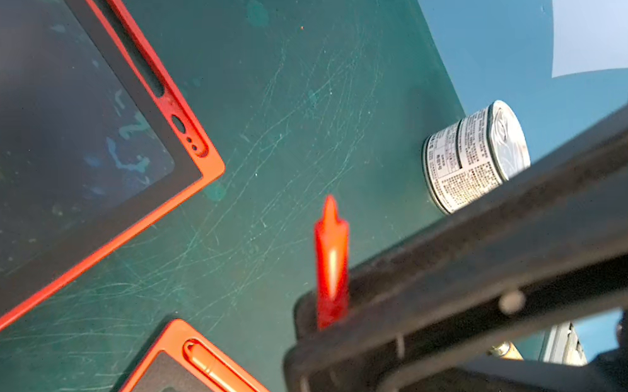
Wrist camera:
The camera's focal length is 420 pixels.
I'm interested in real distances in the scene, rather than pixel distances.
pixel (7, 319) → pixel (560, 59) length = 47.3 cm.
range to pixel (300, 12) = 29.8 cm.
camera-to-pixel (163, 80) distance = 21.2 cm.
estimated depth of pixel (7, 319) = 14.1 cm.
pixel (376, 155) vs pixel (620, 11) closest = Pixel (376, 155).
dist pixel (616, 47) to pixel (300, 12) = 30.6 cm.
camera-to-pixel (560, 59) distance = 42.6 cm.
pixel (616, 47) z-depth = 40.3 cm.
